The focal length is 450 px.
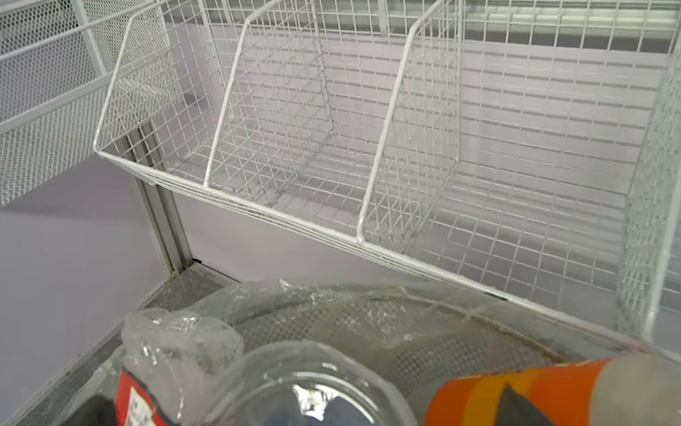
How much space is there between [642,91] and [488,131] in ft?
0.312

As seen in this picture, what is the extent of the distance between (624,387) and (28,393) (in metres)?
0.658

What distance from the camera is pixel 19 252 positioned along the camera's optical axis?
504 millimetres

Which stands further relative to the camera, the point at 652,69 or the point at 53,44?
the point at 53,44

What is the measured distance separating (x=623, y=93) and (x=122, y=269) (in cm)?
62.6

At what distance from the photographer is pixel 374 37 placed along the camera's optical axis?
0.336 m

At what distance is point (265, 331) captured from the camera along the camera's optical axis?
229 millimetres

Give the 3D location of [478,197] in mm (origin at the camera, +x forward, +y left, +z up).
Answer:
(377, -111, 15)

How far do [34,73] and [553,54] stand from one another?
48.5 centimetres

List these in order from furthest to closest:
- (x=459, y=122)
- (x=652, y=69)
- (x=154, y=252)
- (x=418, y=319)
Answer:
(x=154, y=252)
(x=459, y=122)
(x=652, y=69)
(x=418, y=319)

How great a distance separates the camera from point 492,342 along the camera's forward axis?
0.212 m

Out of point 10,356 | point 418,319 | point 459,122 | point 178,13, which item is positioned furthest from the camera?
point 10,356

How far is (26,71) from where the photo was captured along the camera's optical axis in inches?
16.89

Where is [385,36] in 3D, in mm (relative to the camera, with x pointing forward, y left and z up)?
(322, -32, 123)

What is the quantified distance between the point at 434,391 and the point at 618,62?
208mm

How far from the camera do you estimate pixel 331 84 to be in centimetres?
38.3

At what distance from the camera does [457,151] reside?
1.164 ft

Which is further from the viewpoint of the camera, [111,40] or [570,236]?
[111,40]

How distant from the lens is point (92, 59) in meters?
0.485

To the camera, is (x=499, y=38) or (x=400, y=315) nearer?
(x=400, y=315)

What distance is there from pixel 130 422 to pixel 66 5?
46.3cm

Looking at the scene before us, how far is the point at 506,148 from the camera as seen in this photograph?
339 mm

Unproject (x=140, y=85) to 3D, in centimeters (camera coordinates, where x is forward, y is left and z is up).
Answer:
(40.4, 19.2, 11.6)
